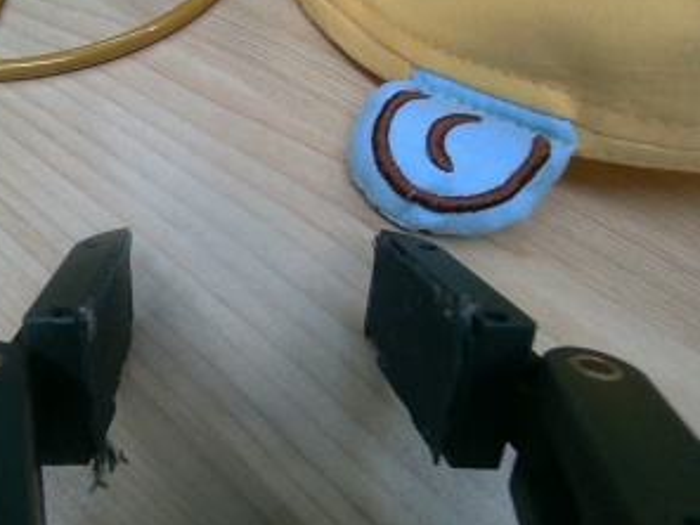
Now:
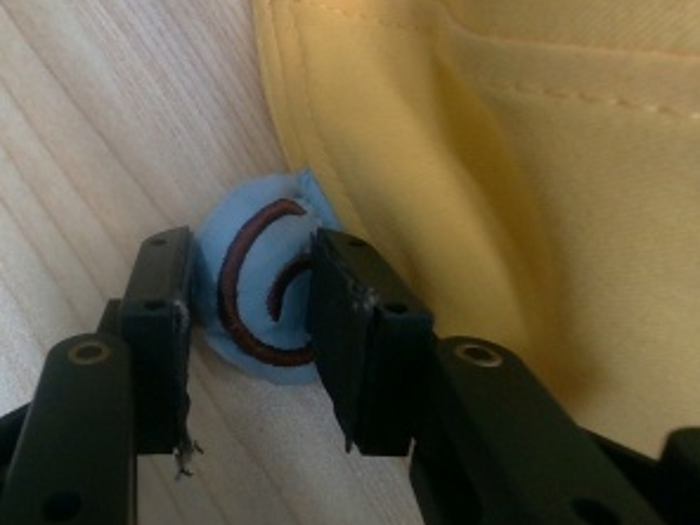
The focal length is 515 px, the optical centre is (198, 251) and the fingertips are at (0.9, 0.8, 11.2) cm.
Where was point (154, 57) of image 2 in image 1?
[267, 64]
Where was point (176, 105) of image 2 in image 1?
[296, 85]
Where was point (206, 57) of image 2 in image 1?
[303, 53]
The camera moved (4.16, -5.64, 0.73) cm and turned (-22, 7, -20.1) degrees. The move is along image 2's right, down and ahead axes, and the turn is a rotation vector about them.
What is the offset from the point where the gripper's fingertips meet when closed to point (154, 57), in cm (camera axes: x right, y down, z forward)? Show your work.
In image 1: (267, 64)
Lens distortion: small
With the camera's turn undone = (267, 64) rotated by (22, -7, 20.1) degrees = (326, -164)
Disparity in y = -164 - 57 = -221 px
Pixels from centre = -164 - 251 = -415 px
Depth = (focal length · move down - pixels from centre · move ahead) / disparity = (515 · (-5.64) - (-415) · 0.73) / (-221) = (-2904.6 - (-302.95)) / (-221) = -2601.65 / (-221) = 11.8 cm
Right of the camera = (x - centre x) · depth / focal length = (154 - 198) · 11.8 / 515 = -1.0 cm
Down from the camera = (y - centre y) · depth / focal length = (57 - 251) · 11.8 / 515 = -4.4 cm
Offset = (right, down, depth) - fingertips = (-1.0, -4.4, 11.8) - (0.9, 0.8, 11.2) = (-1.9, -5.2, 0.6) cm
If I closed now, would that point be between the fingertips? no
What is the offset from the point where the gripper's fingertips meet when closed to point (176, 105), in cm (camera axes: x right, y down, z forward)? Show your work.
In image 1: (296, 85)
Lens distortion: small
With the camera's turn undone = (296, 85) rotated by (22, -7, 20.1) degrees = (346, -120)
Disparity in y = -120 - 105 = -225 px
Pixels from centre = -120 - 251 = -371 px
Depth = (focal length · move down - pixels from centre · move ahead) / disparity = (515 · (-5.64) - (-371) · 0.73) / (-225) = (-2904.6 - (-270.83)) / (-225) = -2633.77 / (-225) = 11.7 cm
Right of the camera = (x - centre x) · depth / focal length = (176 - 198) · 11.7 / 515 = -0.5 cm
Down from the camera = (y - centre y) · depth / focal length = (105 - 251) · 11.7 / 515 = -3.3 cm
Offset = (right, down, depth) - fingertips = (-0.5, -3.3, 11.7) - (0.9, 0.8, 11.2) = (-1.4, -4.1, 0.5) cm
If I closed now, would that point be between the fingertips? no
